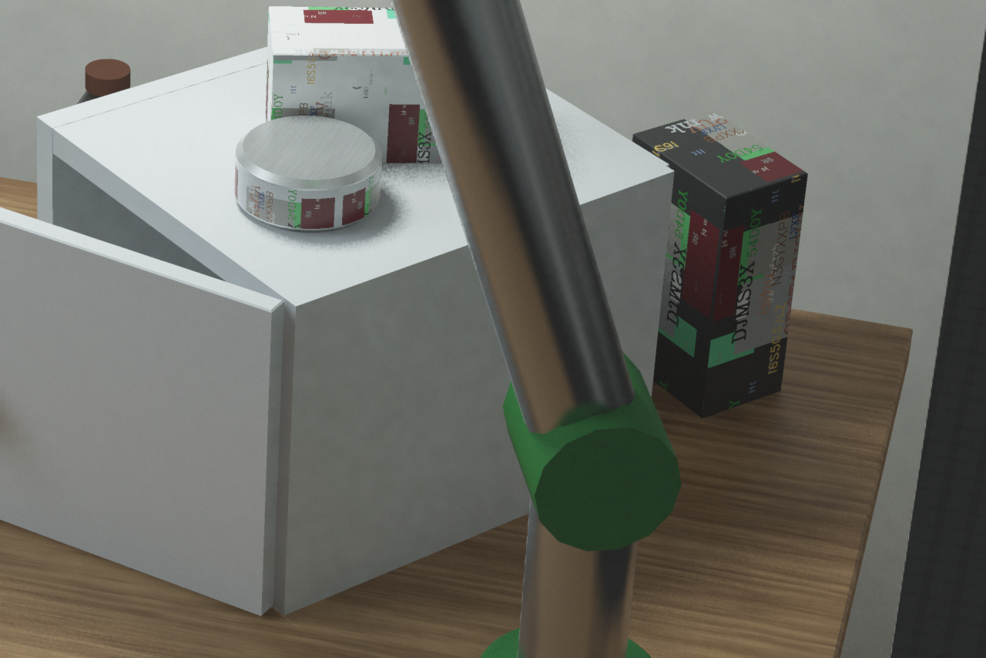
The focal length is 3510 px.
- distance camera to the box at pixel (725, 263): 2.21 metres
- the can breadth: 0.08 metres
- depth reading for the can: 2.01 metres
